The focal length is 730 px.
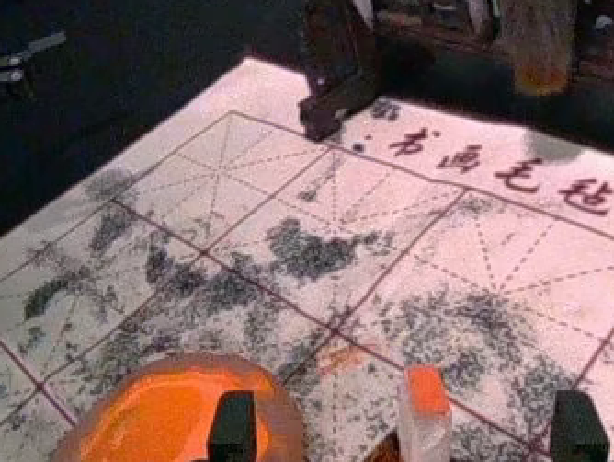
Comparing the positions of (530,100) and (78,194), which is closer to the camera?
(530,100)

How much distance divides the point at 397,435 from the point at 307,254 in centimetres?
14.9

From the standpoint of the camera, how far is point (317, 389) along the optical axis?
0.969ft

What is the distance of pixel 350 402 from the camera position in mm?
284

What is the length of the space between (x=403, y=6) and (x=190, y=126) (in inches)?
6.41

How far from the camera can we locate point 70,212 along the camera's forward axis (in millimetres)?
454

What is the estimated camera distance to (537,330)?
0.911 ft

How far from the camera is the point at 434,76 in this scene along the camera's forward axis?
0.44 metres

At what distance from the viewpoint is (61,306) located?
1.271 feet

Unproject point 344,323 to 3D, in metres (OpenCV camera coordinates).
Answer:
(0.017, 0.039, 0.316)

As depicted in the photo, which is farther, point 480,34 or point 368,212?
point 368,212

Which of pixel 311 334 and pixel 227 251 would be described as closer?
pixel 311 334

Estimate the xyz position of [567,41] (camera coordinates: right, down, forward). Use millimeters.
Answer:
(104, -75, 276)

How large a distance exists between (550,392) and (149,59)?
444mm

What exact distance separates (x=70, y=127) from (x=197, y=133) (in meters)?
0.12

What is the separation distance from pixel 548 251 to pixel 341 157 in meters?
0.14

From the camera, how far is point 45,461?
315 mm

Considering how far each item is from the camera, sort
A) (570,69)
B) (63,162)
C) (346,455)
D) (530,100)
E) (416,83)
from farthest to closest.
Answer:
(63,162) → (416,83) → (530,100) → (570,69) → (346,455)

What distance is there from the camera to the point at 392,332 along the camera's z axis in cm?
30.2

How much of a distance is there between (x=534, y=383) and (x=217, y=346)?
13.9cm

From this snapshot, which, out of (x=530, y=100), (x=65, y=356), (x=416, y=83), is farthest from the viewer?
(x=416, y=83)

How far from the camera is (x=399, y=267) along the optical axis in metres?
0.33

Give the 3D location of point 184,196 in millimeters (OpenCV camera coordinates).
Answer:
(-70, -21, 428)
